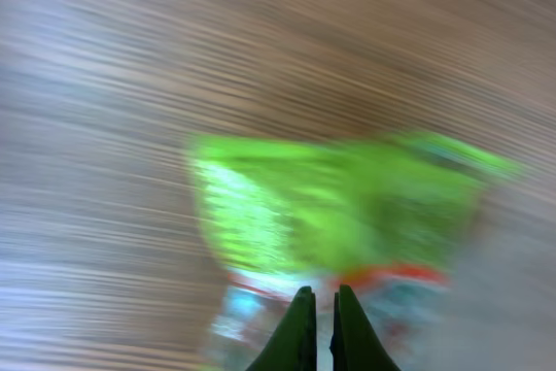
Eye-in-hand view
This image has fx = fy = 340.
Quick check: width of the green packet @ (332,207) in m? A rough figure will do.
Around 0.06 m across.
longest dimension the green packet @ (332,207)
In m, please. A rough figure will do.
It's about 0.15 m long.
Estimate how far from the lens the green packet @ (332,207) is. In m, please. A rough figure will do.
The green packet @ (332,207) sits about 0.15 m away.
